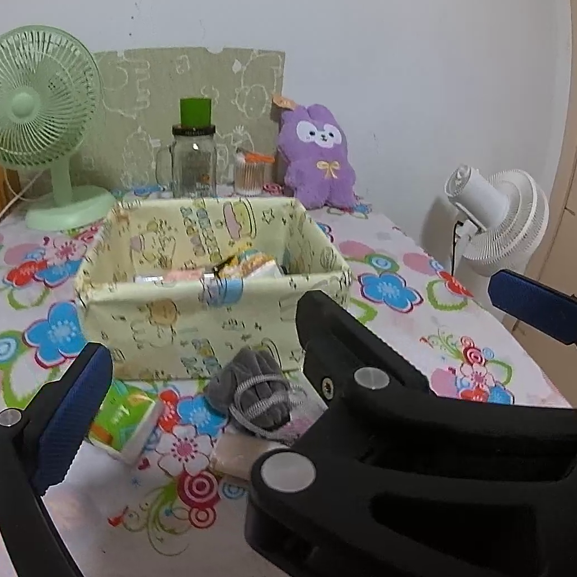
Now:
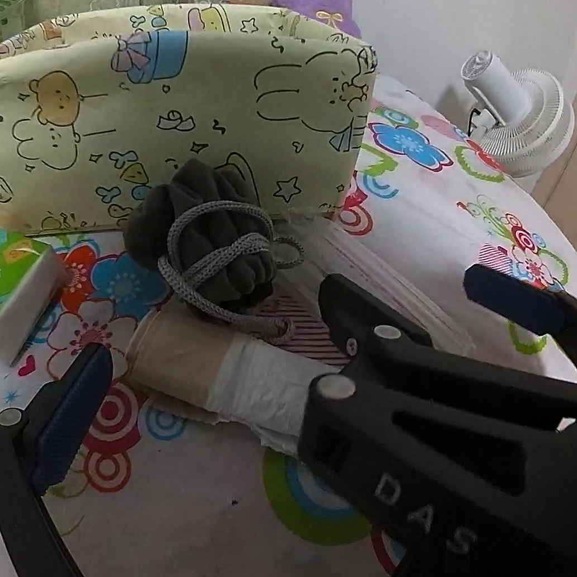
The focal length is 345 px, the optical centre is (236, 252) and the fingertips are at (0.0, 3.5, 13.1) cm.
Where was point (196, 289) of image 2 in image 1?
[251, 421]
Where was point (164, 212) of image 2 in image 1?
[232, 381]
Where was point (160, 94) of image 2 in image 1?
[225, 311]
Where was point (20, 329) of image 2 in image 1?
[140, 444]
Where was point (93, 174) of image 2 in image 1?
[180, 351]
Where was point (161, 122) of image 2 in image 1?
[224, 325]
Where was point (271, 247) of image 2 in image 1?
[290, 396]
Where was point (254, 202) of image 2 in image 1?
[280, 370]
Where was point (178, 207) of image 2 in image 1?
[239, 378]
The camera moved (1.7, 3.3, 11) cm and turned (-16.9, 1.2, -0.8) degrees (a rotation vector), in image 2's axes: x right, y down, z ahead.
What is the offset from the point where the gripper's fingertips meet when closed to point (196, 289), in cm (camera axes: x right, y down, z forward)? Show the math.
Match in image 1: (251, 421)
Lens distortion: large, but it has little effect on this depth
With the camera's turn undone = (251, 421) rotated by (16.9, -1.2, 0.8) degrees = (241, 308)
Shift in x = 241 - 196 = 45 px
Pixels from centre = 241 - 236 = 5 px
Depth = (focal length * move right - pixels from centre * move ahead) / shift = (345 * 1.7 - 5 * 11) / 45 = (586.5 - 55) / 45 = 531.5 / 45 = 11.8 cm
Right of the camera = (x - centre x) * depth / focal length = (196 - 236) * 11.8 / 345 = -1.4 cm
Down from the camera = (y - centre y) * depth / focal length = (289 - 252) * 11.8 / 345 = 1.3 cm
From the fingertips = (right, down, depth) - fingertips = (-1.4, 1.3, 11.8) - (0.0, 3.5, 13.1) = (-1.4, -2.2, -1.3) cm
Would the fingertips close on that exact spot? no
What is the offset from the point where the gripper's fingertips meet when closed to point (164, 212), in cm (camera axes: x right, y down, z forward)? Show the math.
Match in image 1: (232, 381)
Lens distortion: too large to triangulate
Depth by eye ≈ 12.1 cm
Right of the camera = (x - centre x) * depth / focal length = (164 - 236) * 12.1 / 345 = -2.5 cm
Down from the camera = (y - centre y) * depth / focal length = (212 - 252) * 12.1 / 345 = -1.4 cm
From the fingertips = (right, down, depth) - fingertips = (-2.5, -1.4, 12.1) - (0.0, 3.5, 13.1) = (-2.5, -4.9, -1.0) cm
Would the fingertips close on that exact spot? no
